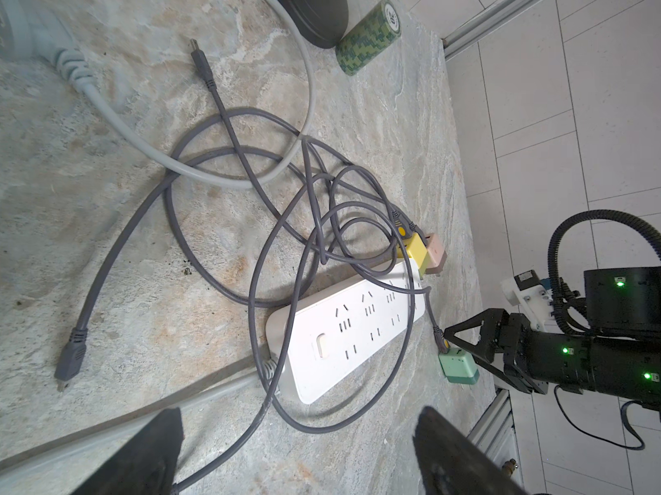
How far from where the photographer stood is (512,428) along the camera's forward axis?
0.637m

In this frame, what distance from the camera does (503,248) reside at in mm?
634

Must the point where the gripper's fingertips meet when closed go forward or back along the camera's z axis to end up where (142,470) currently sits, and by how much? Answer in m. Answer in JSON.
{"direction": "back", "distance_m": 0.030}

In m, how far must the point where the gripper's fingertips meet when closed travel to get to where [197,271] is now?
0.138

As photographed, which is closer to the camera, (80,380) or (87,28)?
(80,380)

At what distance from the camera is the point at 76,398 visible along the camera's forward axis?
134 mm

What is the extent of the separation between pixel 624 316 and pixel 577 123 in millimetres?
406

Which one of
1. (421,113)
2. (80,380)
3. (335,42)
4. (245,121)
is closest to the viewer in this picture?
(80,380)

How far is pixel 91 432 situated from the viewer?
13.6 cm

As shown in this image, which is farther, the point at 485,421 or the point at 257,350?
the point at 485,421

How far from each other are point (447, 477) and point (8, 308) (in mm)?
201

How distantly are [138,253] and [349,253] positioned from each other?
0.196 meters

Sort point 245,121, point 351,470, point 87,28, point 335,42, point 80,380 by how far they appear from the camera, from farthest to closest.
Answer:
point 335,42, point 351,470, point 245,121, point 87,28, point 80,380

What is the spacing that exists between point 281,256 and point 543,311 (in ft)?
1.132

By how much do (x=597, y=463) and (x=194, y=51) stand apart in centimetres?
87.1

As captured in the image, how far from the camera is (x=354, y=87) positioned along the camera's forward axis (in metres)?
0.370

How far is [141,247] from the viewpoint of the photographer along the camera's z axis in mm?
168

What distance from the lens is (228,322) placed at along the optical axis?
0.669 feet

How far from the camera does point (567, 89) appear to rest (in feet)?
1.836

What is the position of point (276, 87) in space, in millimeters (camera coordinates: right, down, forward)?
(-55, -146, 273)

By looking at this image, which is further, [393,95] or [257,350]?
[393,95]

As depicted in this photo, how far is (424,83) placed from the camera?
1.740 ft

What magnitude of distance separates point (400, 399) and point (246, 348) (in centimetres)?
23.4

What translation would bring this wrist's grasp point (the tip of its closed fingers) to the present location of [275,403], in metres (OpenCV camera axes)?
(-0.032, 0.058, 0.112)

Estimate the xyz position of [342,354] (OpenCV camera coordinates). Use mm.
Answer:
(9, 91, 249)

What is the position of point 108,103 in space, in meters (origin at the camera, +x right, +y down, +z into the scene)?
(-0.143, -0.087, 0.166)

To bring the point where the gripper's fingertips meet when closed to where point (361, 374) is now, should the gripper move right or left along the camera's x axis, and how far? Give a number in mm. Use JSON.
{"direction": "right", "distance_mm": 44}
